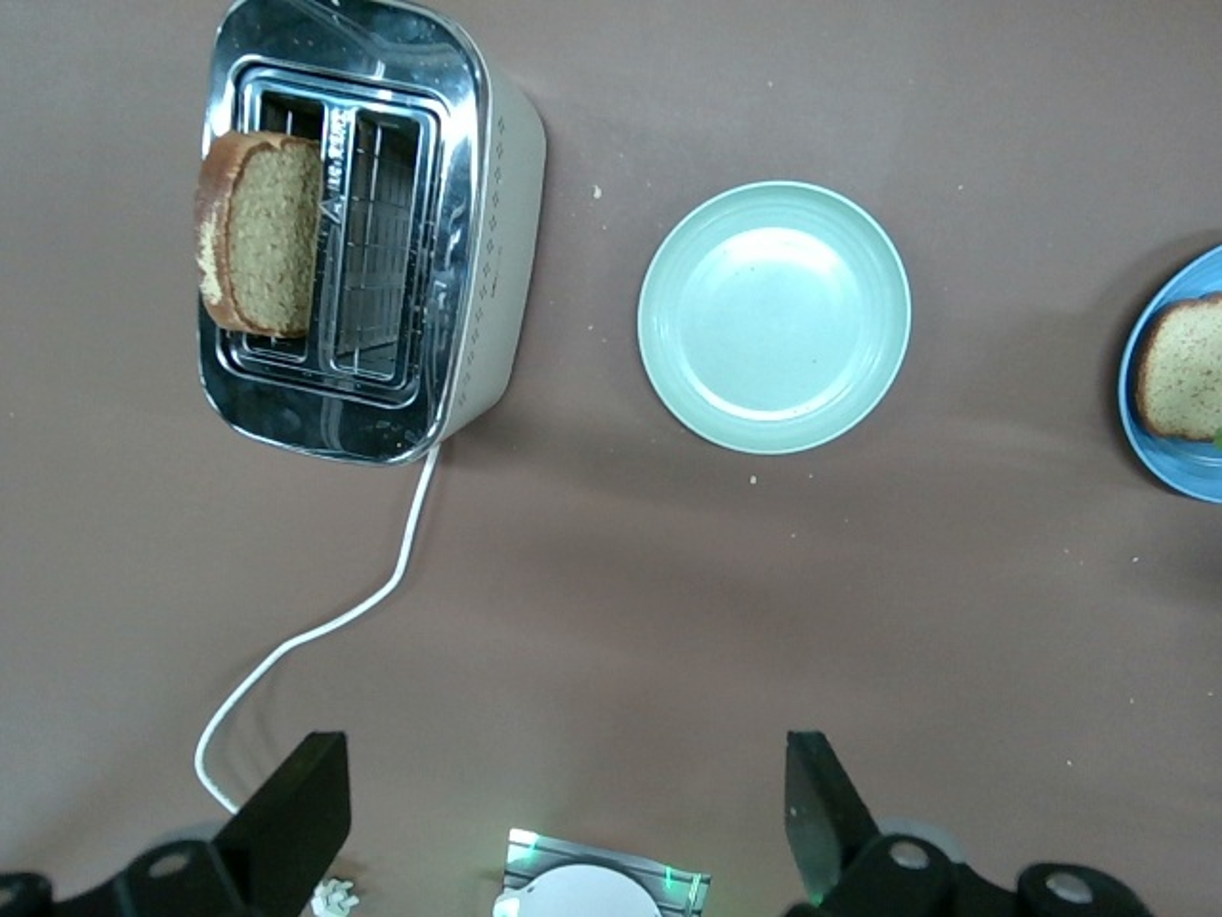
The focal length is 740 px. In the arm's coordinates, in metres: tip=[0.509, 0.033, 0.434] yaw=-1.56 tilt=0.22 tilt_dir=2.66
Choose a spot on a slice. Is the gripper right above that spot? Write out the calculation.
Slice: at (260, 180)
Where the gripper would land: (660, 394)
Gap right in the image: about -0.190 m
Gap up in the image: about 0.144 m
Image right, in the arm's axes = (cos(yaw), sin(yaw)) = (cos(-1.56), sin(-1.56)) = (0.011, -1.000)
Image up, in the arm's axes = (-sin(yaw), cos(yaw)) = (1.000, 0.011)
Move = gap right * image right + gap up * image up = -0.190 * (0.011, -1.000) + 0.144 * (1.000, 0.011) = (0.142, 0.192) m
Target = tip + move = (0.509, 0.033) + (0.142, 0.192) = (0.651, 0.225) m
Distance to move = sqrt(0.142^2 + 0.192^2) = 0.239 m
Lined up (within 0.02 m)? 0.239 >= 0.02, so no
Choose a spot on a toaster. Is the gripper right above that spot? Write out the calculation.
Toaster: at (430, 142)
Where the gripper would land: (660, 394)
Gap right in the image: about -0.110 m
Gap up in the image: about 0.162 m
Image right, in the arm's axes = (cos(yaw), sin(yaw)) = (cos(-1.56), sin(-1.56)) = (0.011, -1.000)
Image up, in the arm's axes = (-sin(yaw), cos(yaw)) = (1.000, 0.011)
Move = gap right * image right + gap up * image up = -0.110 * (0.011, -1.000) + 0.162 * (1.000, 0.011) = (0.161, 0.112) m
Target = tip + move = (0.509, 0.033) + (0.161, 0.112) = (0.670, 0.145) m
Distance to move = sqrt(0.161^2 + 0.112^2) = 0.196 m
Lined up (within 0.02 m)? 0.196 >= 0.02, so no
